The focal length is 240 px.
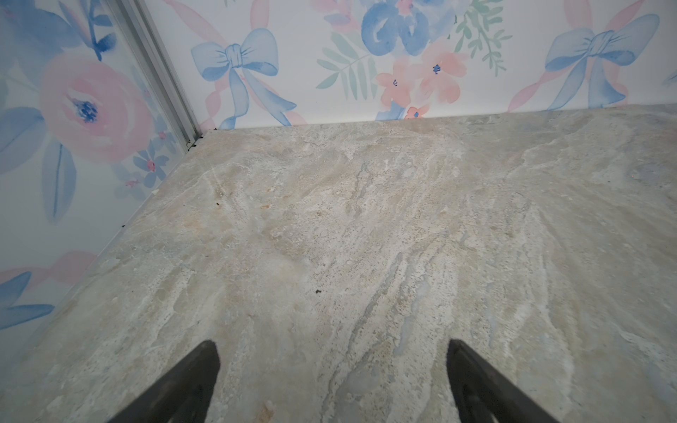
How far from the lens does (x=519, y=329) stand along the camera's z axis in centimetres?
16.2

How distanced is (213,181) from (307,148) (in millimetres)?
138

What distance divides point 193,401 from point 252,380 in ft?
0.304

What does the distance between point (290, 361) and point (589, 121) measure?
19.41 inches

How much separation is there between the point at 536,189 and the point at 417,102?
0.242 m

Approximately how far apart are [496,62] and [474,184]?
0.251 metres

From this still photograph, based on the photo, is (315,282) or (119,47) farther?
(119,47)

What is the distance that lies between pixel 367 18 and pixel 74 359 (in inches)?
18.92

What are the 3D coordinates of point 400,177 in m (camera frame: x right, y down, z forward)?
(0.081, -0.043, 0.288)

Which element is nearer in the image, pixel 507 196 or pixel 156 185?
pixel 507 196

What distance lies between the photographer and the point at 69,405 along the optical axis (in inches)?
6.09

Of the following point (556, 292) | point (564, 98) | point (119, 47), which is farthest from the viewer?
point (564, 98)

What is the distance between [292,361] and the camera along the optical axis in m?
0.161

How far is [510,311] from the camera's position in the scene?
170 mm

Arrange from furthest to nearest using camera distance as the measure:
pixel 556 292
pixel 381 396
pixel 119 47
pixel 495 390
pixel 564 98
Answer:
pixel 564 98, pixel 119 47, pixel 556 292, pixel 381 396, pixel 495 390

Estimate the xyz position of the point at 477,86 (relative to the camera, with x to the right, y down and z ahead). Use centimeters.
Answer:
(24.5, -20.6, 40.4)

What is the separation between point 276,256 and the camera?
223 mm

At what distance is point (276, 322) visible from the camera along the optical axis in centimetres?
18.0

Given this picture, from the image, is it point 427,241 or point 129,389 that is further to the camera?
point 427,241

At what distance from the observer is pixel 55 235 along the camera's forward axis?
0.253 meters

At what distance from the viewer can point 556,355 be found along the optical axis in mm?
149

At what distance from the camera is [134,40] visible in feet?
1.157

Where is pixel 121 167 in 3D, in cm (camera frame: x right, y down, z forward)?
(-29.9, -6.3, 33.4)
